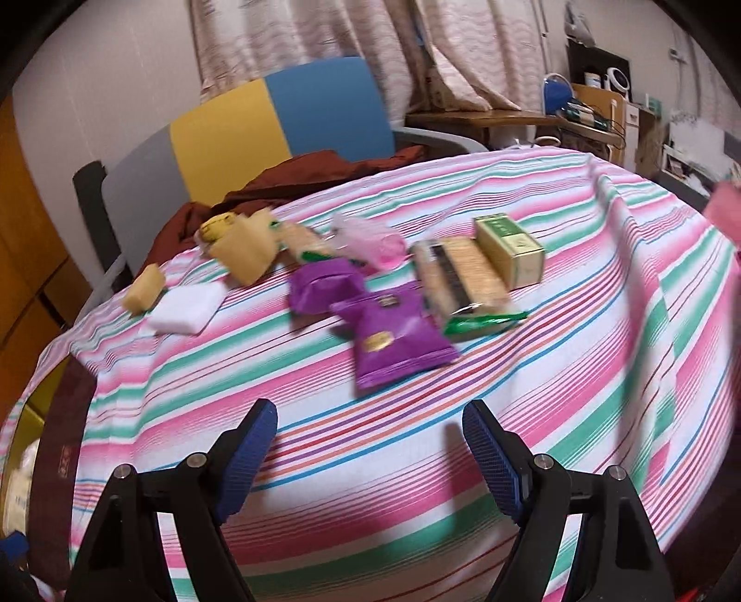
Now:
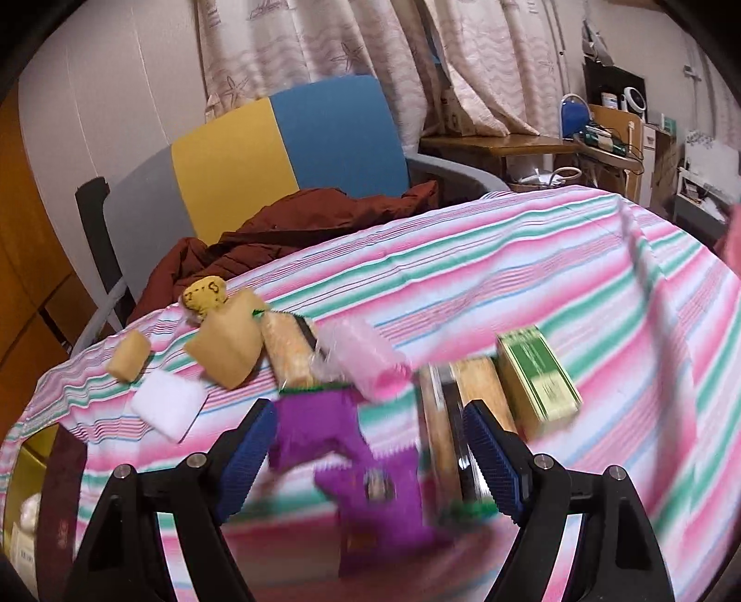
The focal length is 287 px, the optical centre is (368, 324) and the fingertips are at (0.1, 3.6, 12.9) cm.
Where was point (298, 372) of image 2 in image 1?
[314, 247]
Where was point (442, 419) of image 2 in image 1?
[434, 267]
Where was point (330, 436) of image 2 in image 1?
[344, 280]
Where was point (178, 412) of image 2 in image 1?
[199, 308]
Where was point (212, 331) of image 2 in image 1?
[236, 232]
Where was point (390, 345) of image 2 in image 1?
[387, 227]
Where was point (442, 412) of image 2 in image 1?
[435, 262]
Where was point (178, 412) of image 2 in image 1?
[198, 308]
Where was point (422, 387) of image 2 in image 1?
[416, 254]
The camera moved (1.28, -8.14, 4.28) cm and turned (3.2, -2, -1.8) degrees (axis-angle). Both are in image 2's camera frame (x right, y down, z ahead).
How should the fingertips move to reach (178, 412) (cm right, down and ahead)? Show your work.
Match in image 1: (199, 308)
Lens distortion: too large to triangulate
Depth by eye: about 18.9 cm
Right of the camera: about -15.5 cm
Down from the camera: about 7.2 cm
From the fingertips = (right, down, depth) - fingertips = (-15.5, 7.2, 18.9) - (0.1, 3.6, 12.9) = (-15.6, 3.6, 6.0) cm
If I closed now, would that point be between the fingertips? no
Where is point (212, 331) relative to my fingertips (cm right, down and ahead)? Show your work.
Match in image 1: (236, 232)
Lens distortion: too large to triangulate
Depth by eye: about 20.3 cm
Right of the camera: about -12.3 cm
Down from the camera: about 0.5 cm
From the fingertips = (right, down, depth) - fingertips = (-12.3, 0.5, 20.3) - (0.1, 3.6, 12.9) = (-12.4, -3.1, 7.4) cm
If I closed now, would that point be between the fingertips? no
